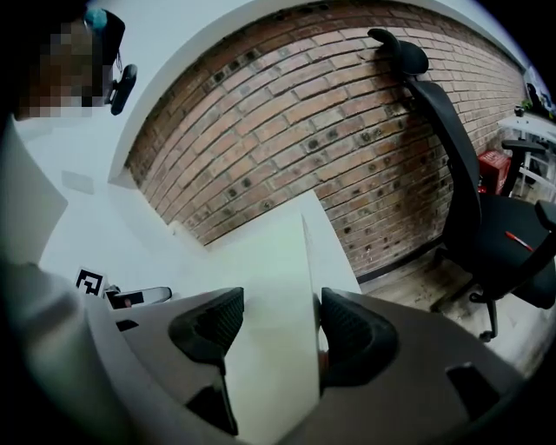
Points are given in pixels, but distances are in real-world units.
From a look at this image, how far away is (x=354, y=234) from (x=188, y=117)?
920mm

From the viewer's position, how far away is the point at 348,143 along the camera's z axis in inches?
16.19

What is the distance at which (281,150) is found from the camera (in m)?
0.451

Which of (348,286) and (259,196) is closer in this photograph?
(348,286)

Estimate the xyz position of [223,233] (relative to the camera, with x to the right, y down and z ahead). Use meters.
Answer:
(-0.293, 0.057, 0.665)

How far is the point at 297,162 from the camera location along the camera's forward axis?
1.535 ft

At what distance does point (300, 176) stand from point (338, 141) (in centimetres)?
19.8

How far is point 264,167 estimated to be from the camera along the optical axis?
48.5 centimetres

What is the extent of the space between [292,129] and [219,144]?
0.941 feet

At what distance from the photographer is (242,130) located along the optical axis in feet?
1.381

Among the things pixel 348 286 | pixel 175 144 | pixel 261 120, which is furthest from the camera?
pixel 175 144

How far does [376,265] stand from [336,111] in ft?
2.817

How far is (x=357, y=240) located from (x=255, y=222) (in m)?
0.516

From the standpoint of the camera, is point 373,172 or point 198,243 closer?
point 373,172

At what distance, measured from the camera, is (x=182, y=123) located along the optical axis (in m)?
0.402

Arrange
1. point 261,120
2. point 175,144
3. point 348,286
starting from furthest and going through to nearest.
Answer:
point 175,144 → point 261,120 → point 348,286

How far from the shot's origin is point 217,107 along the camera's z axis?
1.233ft

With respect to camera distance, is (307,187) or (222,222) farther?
(222,222)

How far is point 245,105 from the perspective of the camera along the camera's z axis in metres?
0.374

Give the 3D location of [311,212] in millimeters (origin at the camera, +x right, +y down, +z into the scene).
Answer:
(94, -29, 374)

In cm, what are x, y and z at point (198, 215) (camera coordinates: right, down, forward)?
(-41.9, -3.5, 62.3)

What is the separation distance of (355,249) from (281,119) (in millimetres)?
705

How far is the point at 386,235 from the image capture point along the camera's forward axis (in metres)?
0.591
